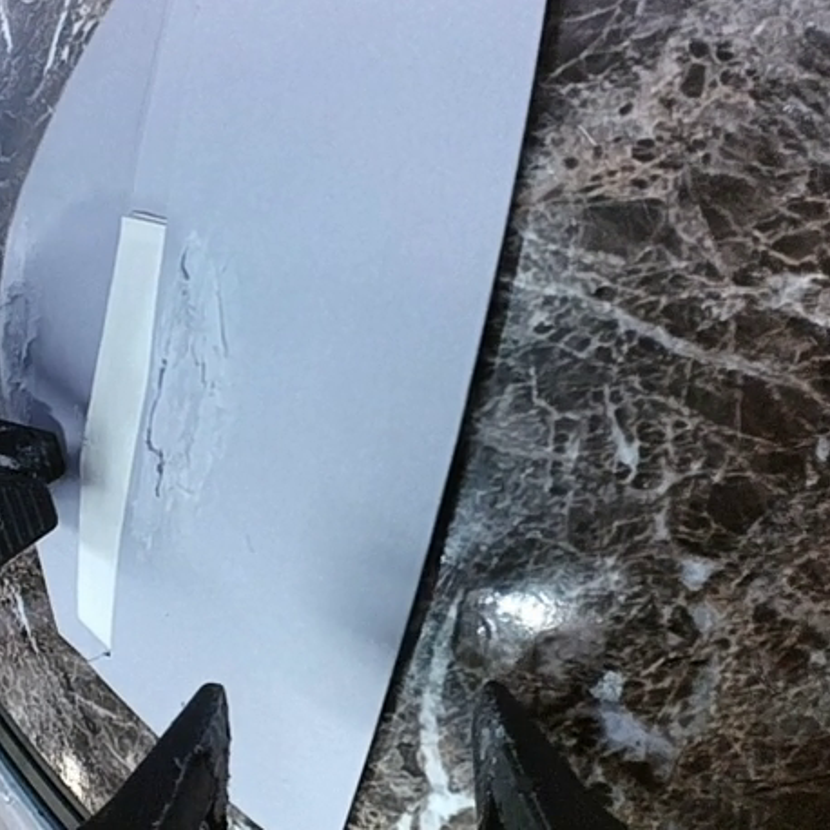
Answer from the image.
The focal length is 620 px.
Q: Move the jaws to point at the narrow white strip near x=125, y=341: how far each way?
A: The offset is 2.4 inches to the left and 1.2 inches up.
Q: By how much should the gripper move forward to bring its tips level with the narrow white strip?
A: Close to 3.5 inches.
